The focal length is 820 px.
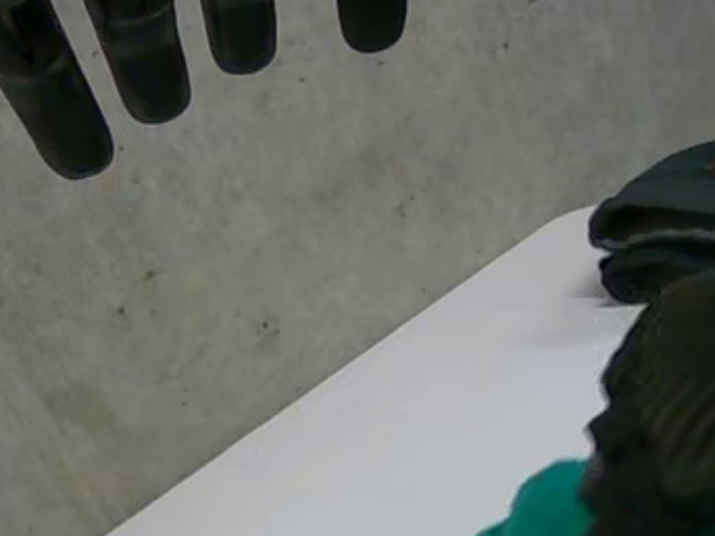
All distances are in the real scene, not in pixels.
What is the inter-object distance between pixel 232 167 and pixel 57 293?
7.57 inches

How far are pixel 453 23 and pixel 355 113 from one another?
17.5cm

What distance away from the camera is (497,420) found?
1.820 ft

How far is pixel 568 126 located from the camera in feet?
3.38

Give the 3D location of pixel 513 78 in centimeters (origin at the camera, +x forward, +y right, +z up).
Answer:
(97.3, 18.3, 21.9)

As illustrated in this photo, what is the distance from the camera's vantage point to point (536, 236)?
0.97m

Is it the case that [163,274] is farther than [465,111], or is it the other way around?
[465,111]

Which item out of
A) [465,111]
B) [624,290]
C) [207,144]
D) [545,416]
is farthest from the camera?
[465,111]

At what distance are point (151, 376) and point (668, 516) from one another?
0.55 meters

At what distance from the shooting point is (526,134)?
985 mm

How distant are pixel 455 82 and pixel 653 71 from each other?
0.38 metres

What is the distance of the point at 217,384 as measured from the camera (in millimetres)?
733

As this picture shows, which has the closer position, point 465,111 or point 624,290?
point 624,290

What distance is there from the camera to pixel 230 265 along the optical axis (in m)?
0.75

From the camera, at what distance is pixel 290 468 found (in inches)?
24.79

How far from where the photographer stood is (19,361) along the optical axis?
2.090ft

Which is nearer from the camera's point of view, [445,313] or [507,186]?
[445,313]

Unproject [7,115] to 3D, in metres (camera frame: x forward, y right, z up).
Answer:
(0.644, -0.264, 0.114)

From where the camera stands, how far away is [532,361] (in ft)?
2.05

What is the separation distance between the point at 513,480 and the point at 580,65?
0.71 metres

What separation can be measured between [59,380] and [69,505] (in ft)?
0.33

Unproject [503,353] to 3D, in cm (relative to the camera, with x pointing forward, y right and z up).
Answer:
(66.3, 12.0, -7.0)

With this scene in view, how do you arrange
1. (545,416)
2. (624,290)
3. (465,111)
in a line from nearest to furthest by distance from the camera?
(545,416)
(624,290)
(465,111)
